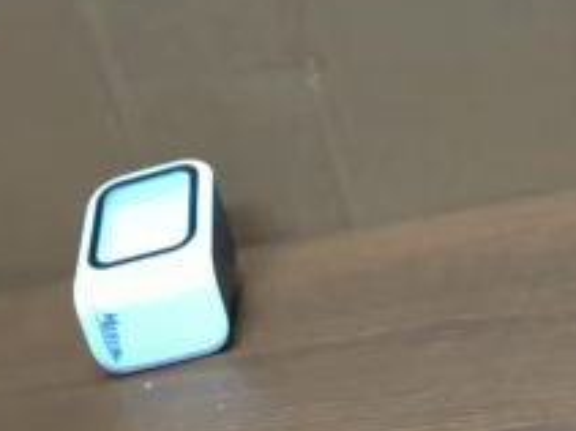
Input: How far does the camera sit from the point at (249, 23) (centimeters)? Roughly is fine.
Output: Approx. 61 centimeters
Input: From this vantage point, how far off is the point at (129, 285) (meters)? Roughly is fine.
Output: Approx. 0.52 meters
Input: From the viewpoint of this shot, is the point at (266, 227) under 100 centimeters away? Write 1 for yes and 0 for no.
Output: 1
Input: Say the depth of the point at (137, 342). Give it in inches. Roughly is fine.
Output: Approx. 21 inches
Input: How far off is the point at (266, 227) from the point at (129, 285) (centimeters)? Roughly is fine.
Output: Approx. 17 centimeters
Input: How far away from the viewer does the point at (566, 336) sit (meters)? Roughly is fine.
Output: Approx. 0.44 meters
